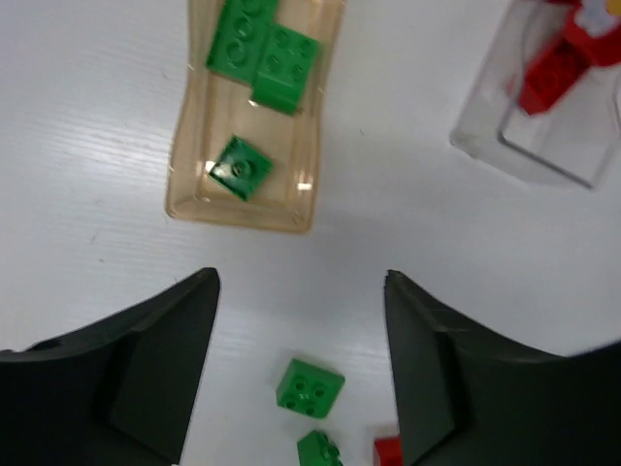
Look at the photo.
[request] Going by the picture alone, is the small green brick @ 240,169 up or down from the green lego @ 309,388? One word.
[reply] Up
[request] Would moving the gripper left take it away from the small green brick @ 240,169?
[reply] No
